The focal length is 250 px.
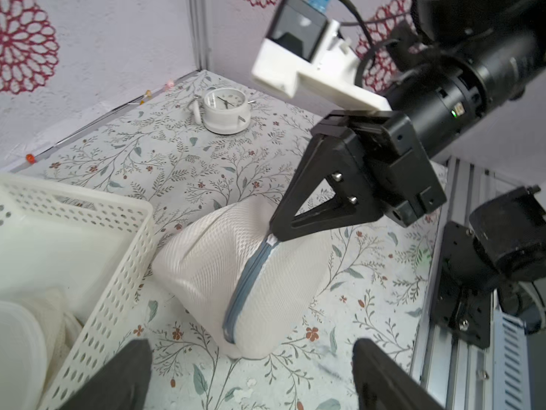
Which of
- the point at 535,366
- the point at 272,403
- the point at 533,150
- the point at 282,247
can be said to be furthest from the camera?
the point at 533,150

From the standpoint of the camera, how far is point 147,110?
592 millimetres

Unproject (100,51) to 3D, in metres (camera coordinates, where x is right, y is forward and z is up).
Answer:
(-0.379, 0.527, 0.314)

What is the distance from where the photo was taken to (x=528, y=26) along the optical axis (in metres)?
0.16

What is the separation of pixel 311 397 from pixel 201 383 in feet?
0.42

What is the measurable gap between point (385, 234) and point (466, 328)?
0.16 m

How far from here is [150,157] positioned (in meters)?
0.49

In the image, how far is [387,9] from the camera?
1.711 feet

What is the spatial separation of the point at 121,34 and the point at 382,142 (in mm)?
650

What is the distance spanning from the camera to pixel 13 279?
311mm

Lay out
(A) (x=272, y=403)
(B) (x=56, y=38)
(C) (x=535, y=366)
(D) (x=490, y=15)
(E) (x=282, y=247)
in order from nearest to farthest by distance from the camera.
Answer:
(D) (x=490, y=15) → (E) (x=282, y=247) → (A) (x=272, y=403) → (C) (x=535, y=366) → (B) (x=56, y=38)

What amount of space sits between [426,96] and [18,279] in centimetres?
49.2

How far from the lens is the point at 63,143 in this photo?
0.49 m

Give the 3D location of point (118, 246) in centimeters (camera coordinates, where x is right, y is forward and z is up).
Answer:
(-23.6, 36.5, -6.0)

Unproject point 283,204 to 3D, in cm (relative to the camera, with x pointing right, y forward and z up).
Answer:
(0.7, 19.1, 0.0)

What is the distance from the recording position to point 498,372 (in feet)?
1.12

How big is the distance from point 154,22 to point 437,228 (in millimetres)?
751

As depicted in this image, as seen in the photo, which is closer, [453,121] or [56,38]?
[453,121]

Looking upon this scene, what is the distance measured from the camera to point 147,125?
55.4 cm

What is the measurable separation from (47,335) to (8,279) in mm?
137

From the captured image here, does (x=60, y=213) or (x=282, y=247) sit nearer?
(x=282, y=247)

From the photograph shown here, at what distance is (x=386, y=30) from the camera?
54.1cm
